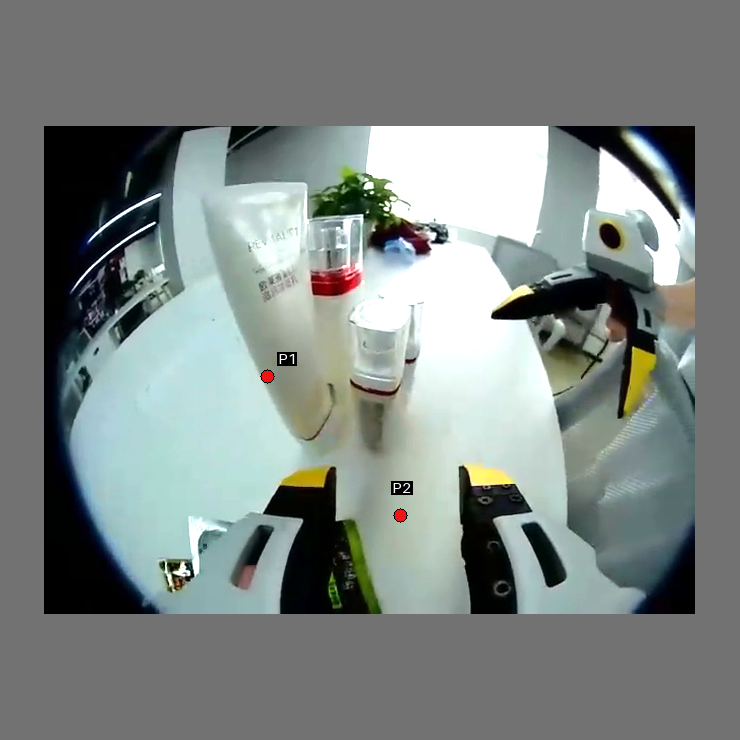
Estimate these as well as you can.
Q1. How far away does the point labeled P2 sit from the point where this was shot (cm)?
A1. 13.7 cm or so.

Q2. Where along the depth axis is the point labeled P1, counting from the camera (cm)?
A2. Maybe 9.6 cm.

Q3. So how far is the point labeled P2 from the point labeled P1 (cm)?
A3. 13.2 cm or so.

